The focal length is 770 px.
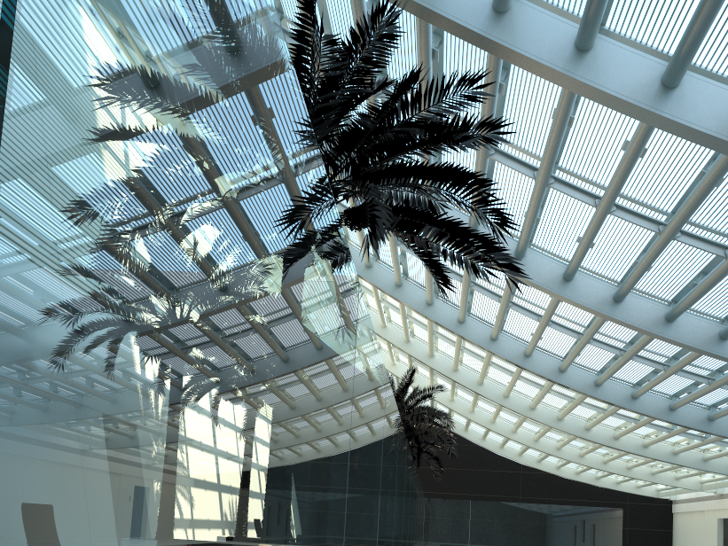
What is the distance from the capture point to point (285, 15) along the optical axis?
12795 mm

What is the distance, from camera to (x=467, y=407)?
3162 centimetres

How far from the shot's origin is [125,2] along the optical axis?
142 centimetres

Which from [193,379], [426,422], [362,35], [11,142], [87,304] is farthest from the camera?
[426,422]

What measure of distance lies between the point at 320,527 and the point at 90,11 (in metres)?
2.82

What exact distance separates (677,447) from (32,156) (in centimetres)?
2645

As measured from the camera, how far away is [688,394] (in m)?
17.8

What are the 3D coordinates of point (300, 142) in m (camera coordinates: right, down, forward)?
(-0.23, -0.46, 3.00)

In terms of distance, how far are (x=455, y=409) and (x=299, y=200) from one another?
96.8 ft

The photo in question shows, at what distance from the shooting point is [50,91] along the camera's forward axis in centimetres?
115

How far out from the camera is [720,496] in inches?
1175

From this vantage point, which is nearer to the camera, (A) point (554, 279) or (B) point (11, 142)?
(B) point (11, 142)

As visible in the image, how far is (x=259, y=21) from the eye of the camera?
2.37 metres

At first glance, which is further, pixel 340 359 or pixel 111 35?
pixel 340 359

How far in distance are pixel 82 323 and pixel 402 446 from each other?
34.7 ft

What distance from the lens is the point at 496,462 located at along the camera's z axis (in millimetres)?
37139

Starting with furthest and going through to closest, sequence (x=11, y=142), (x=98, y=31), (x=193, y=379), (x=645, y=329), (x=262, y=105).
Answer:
(x=645, y=329)
(x=262, y=105)
(x=193, y=379)
(x=98, y=31)
(x=11, y=142)

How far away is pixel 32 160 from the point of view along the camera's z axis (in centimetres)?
109

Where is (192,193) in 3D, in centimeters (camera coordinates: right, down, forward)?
(-37, -17, 175)

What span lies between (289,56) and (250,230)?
0.80m

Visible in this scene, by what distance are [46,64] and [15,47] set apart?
8cm

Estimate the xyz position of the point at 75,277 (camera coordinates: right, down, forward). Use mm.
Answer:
(-435, 8, 1191)

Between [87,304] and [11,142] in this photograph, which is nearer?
[11,142]
